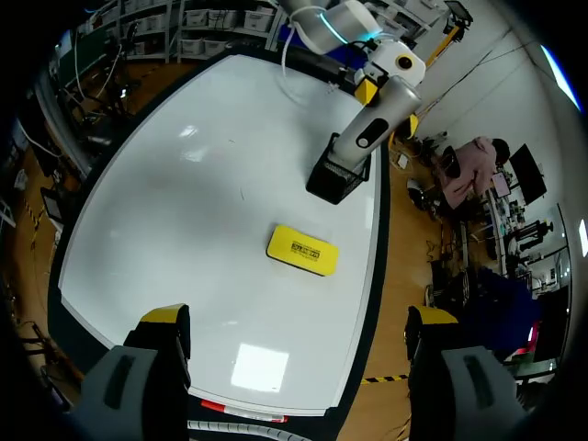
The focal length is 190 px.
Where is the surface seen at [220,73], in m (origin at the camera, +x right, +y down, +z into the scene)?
(-0.231, -0.449, 0.410)

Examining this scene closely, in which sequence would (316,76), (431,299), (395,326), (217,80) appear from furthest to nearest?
(431,299)
(395,326)
(316,76)
(217,80)

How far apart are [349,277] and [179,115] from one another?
49.8cm

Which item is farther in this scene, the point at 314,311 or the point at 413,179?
the point at 413,179

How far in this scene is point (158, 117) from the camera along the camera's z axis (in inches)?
12.10

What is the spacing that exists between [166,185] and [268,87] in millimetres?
383

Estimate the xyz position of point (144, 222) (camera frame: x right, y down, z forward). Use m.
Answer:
(-0.252, -0.004, 0.244)

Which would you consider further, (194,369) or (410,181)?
(410,181)

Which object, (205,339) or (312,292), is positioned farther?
(312,292)

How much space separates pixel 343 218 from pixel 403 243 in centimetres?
138.3

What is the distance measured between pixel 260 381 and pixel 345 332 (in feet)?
0.547

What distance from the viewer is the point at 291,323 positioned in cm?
27.2

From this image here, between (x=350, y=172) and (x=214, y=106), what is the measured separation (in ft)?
1.153

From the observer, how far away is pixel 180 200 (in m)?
0.277

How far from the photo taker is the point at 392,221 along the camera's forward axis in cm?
151.0

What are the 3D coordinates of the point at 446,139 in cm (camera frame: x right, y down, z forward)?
(209.3, -122.0, 195.9)

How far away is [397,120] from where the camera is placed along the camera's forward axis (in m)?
0.186

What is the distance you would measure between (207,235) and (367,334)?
1.075 ft

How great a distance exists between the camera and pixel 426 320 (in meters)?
0.063

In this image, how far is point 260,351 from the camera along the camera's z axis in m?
0.242

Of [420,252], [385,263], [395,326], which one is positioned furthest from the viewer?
[420,252]

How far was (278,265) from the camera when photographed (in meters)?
0.297

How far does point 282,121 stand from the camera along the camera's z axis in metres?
0.404
